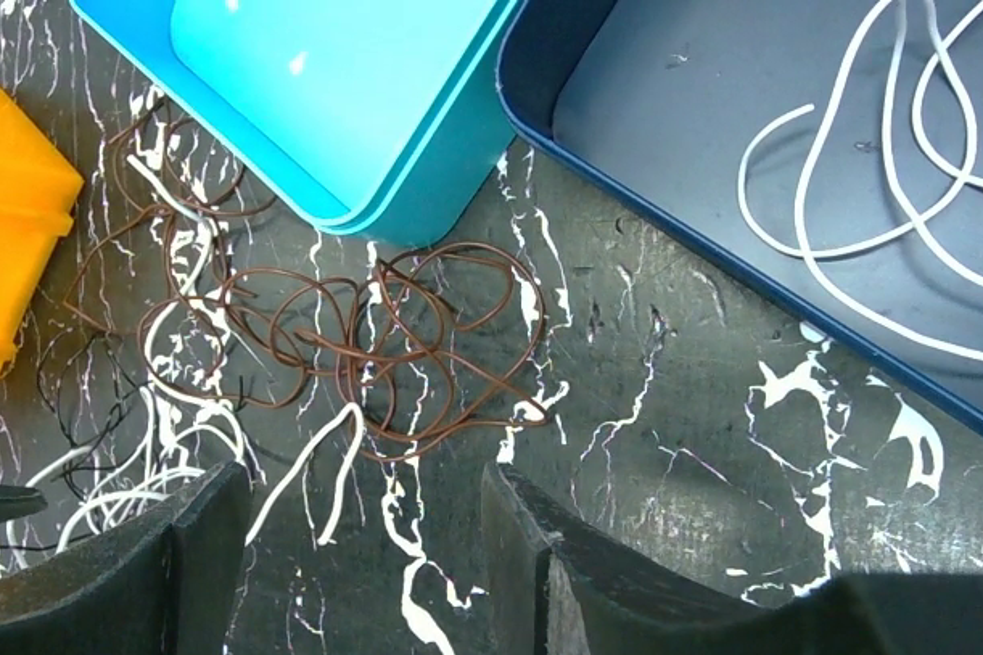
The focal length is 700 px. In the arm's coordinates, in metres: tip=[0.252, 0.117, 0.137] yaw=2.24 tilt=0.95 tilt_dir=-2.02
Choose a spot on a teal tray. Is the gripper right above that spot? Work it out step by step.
Teal tray: at (325, 82)
Going straight down, the gripper lands at: (549, 424)
Error right in the image ≈ -0.094 m
Error up in the image ≈ 0.138 m
Image right, in the arm's axes = (cos(yaw), sin(yaw)) = (cos(2.24), sin(2.24)) = (-0.620, 0.784)
Image up, in the arm's axes = (-sin(yaw), cos(yaw)) = (-0.784, -0.620)
Move = error right · image right + error up · image up = -0.094 · (-0.620, 0.784) + 0.138 · (-0.784, -0.620) = (-0.050, -0.159) m
Target = tip + move = (0.252, 0.117) + (-0.050, -0.159) = (0.202, -0.042) m
Length of the move = √((-0.050)² + (-0.159)²) = 0.167 m
Lined up (within 0.02 m)? 0.167 ≥ 0.02, so no
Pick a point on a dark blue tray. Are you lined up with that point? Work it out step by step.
Dark blue tray: at (679, 97)
Going straight down, the gripper lands at: (549, 424)
Error right in the image ≈ 0.044 m
Error up in the image ≈ 0.108 m
Image right, in the arm's axes = (cos(yaw), sin(yaw)) = (cos(2.24), sin(2.24)) = (-0.620, 0.784)
Image up, in the arm's axes = (-sin(yaw), cos(yaw)) = (-0.784, -0.620)
Move = error right · image right + error up · image up = 0.044 · (-0.620, 0.784) + 0.108 · (-0.784, -0.620) = (-0.112, -0.032) m
Target = tip + move = (0.252, 0.117) + (-0.112, -0.032) = (0.140, 0.085) m
Length of the move = √((-0.112)² + (-0.032)²) = 0.116 m
Lined up (within 0.02 m)? 0.116 ≥ 0.02, so no
